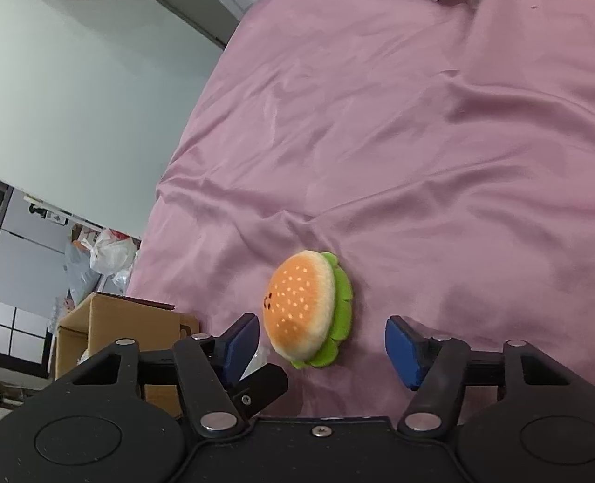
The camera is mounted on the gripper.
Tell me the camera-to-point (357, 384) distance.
approx. 16.2cm
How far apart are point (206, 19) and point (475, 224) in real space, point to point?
approx. 148.8cm
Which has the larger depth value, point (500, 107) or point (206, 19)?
point (206, 19)
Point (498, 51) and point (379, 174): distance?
approx. 10.7cm
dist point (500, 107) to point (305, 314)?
approx. 14.6cm
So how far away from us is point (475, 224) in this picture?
approx. 14.6cm
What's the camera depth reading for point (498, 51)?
approx. 15.5cm
